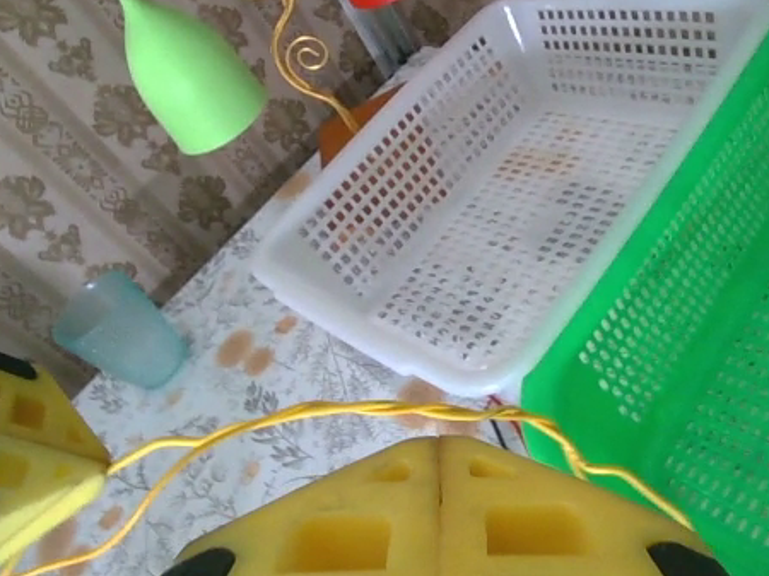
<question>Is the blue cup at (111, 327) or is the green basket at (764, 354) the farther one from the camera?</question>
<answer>Farther: the blue cup</answer>
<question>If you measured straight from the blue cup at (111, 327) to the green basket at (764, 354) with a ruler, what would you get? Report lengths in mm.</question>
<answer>It's about 491 mm.</answer>
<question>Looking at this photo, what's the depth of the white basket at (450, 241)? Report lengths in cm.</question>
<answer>The camera is 56.8 cm from the white basket at (450, 241).</answer>
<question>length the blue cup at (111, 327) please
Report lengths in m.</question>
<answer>I'd put the blue cup at (111, 327) at 0.111 m.</answer>
